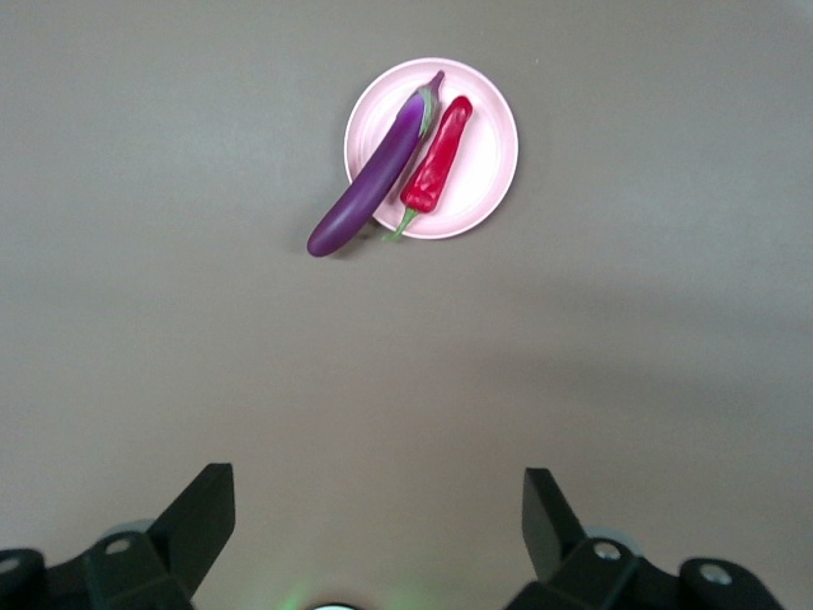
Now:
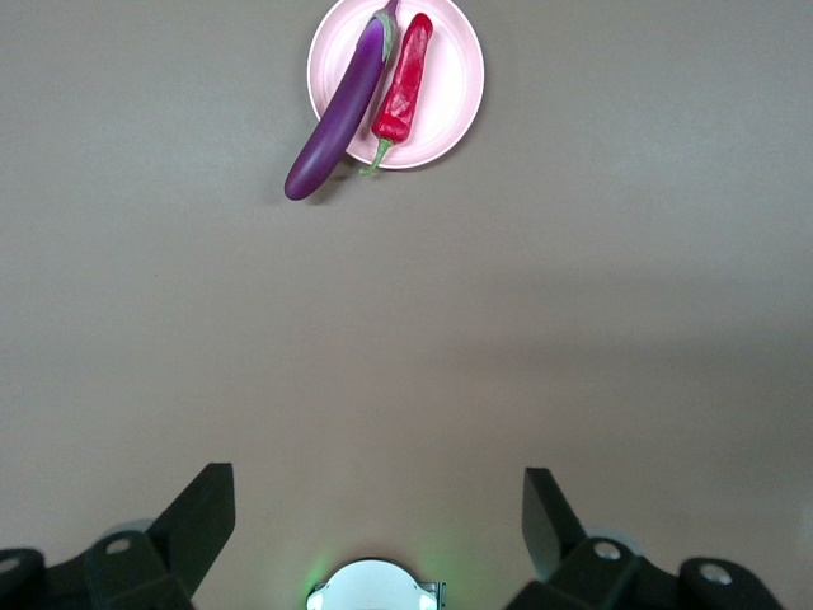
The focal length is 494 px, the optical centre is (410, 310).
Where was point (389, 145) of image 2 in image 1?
[415, 214]
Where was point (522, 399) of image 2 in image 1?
[513, 473]
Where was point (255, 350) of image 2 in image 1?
[260, 388]
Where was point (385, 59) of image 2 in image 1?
[422, 133]
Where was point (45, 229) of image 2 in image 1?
[78, 247]
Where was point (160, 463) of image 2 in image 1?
[154, 481]
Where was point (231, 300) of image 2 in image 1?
[244, 338]
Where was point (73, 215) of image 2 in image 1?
[106, 237]
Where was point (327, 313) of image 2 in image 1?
[333, 363]
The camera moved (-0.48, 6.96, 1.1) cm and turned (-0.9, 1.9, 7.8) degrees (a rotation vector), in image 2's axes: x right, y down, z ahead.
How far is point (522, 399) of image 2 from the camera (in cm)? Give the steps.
Same point in image 1: (513, 473)
Lens distortion: small
Without the rotation = (513, 473) rotated by (0.9, -1.9, -7.8) degrees = (516, 449)
Disparity in y = 449 - 399 = 50 px
Pixels from centre = 449 - 310 = 139 px
Depth = (focal length * move down - pixels from centre * move ahead) / disparity = (494 * 6.96 - 139 * 1.1) / 50 = (3438.24 - 152.9) / 50 = 3285.34 / 50 = 65.7 cm
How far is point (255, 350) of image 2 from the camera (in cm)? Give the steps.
Same point in image 1: (260, 388)
Lens distortion: small
Without the rotation = (260, 388) rotated by (0.9, -1.9, -7.8) degrees = (254, 402)
Disparity in y = 402 - 350 = 52 px
Pixels from centre = 402 - 310 = 92 px
Depth = (focal length * move down - pixels from centre * move ahead) / disparity = (494 * 6.96 - 92 * 1.1) / 52 = (3438.24 - 101.2) / 52 = 3337.04 / 52 = 64.2 cm
